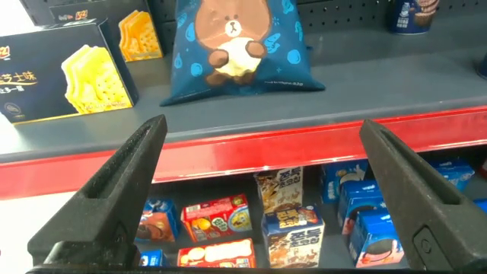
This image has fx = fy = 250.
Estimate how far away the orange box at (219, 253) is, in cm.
51.6
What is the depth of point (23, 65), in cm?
29.0
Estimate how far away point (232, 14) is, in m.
0.269
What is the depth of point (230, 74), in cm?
28.6
